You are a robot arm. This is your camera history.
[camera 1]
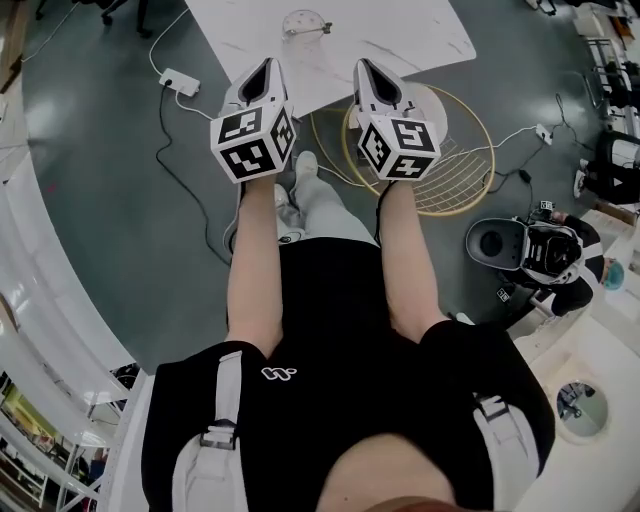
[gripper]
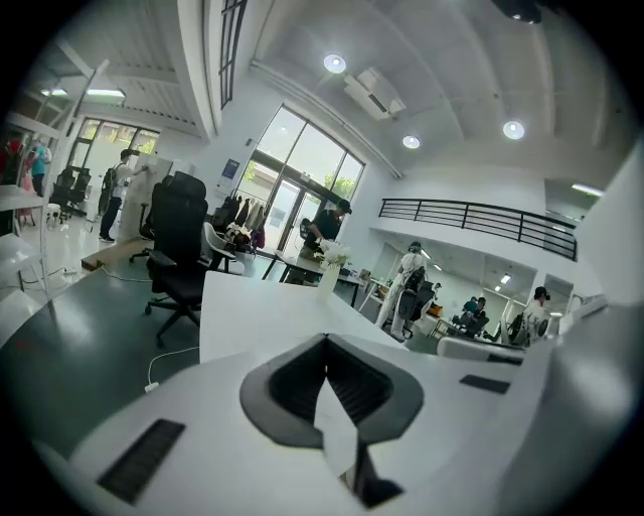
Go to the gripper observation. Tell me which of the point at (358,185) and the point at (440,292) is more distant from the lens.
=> the point at (440,292)
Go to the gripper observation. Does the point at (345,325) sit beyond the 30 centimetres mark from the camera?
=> yes
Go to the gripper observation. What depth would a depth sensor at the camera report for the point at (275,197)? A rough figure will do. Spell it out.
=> three hundred ninety-four centimetres
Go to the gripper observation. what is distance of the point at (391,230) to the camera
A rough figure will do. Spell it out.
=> four hundred seventy-eight centimetres
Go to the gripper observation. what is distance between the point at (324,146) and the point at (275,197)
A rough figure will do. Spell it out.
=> two hundred thirty-five centimetres
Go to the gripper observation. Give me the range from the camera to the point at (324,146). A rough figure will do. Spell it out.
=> four hundred fourteen centimetres
